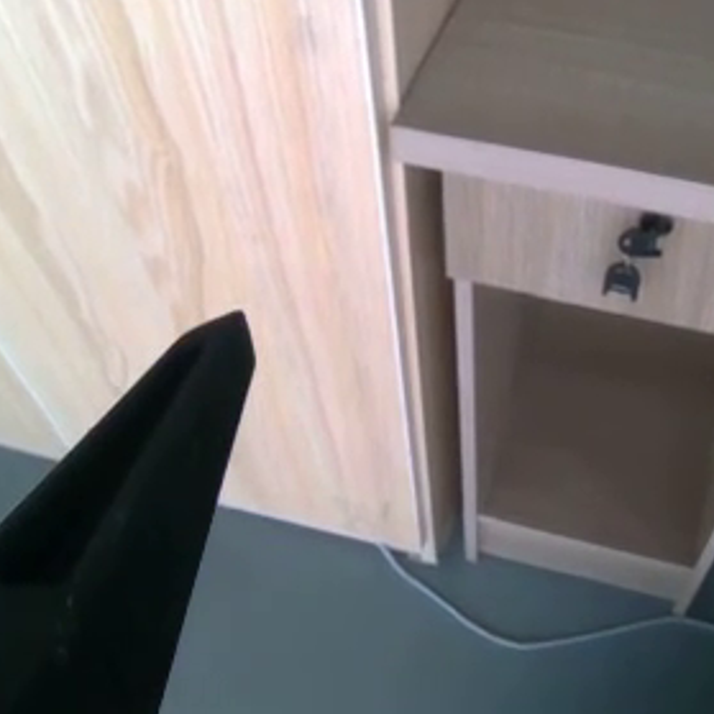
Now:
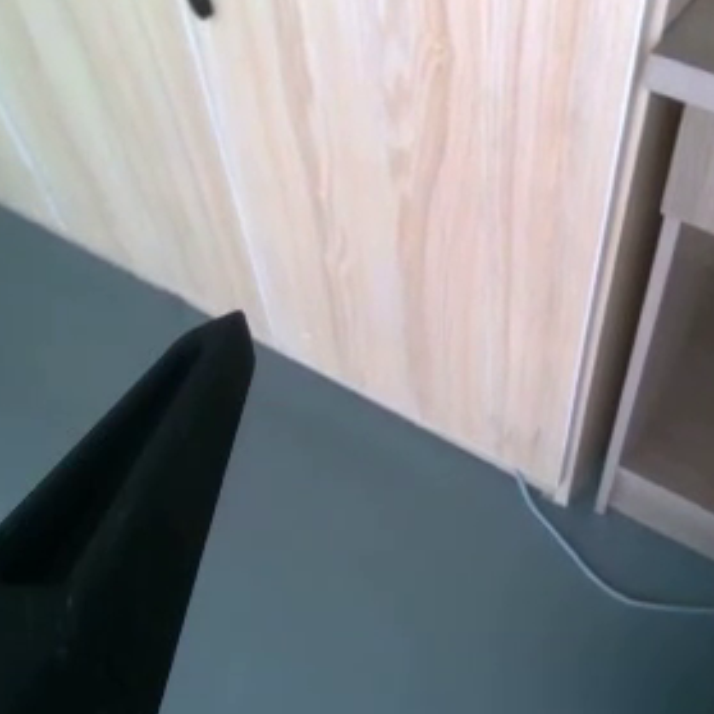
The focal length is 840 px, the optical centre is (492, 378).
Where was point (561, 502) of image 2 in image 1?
[430, 561]
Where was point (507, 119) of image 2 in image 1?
[260, 210]
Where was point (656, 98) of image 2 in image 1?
[411, 169]
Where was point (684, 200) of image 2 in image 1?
[468, 262]
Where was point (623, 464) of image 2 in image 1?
[482, 513]
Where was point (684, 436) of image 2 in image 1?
[536, 466]
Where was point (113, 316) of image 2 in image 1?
out of view
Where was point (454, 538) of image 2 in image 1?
[326, 626]
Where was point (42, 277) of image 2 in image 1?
out of view
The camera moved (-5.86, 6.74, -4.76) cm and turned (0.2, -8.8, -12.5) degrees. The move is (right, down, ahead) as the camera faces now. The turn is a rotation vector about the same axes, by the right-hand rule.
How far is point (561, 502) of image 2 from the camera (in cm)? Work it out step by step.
Same point in image 1: (430, 561)
Lens distortion: small
Without the rotation = (430, 561) rotated by (-0.2, 8.8, 12.5) degrees = (520, 560)
Parallax in y = 560 − 502 = 58 px
Pixels from centre = 560 − 378 = 182 px
Depth = (focal length × move down − pixels from centre × move ahead) / parallax = (840 × 6.74 − 182 × (-4.76)) / 58 = (5661.6 − (-866.32)) / 58 = 6527.92 / 58 = 112.6 cm
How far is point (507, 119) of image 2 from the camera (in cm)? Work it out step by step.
Same point in image 1: (260, 210)
Lens distortion: small
Without the rotation = (260, 210) rotated by (-0.2, 8.8, 12.5) degrees = (433, 186)
Parallax in x = 433 − 507 = -74 px
Pixels from centre = 433 − 492 = -59 px
Depth = (focal length × move right − pixels from centre × move ahead) / parallax = (840 × (-5.86) − (-59) × (-4.76)) / (-74) = (-4922.4 − 280.84) / (-74) = -5203.24 / (-74) = 70.3 cm
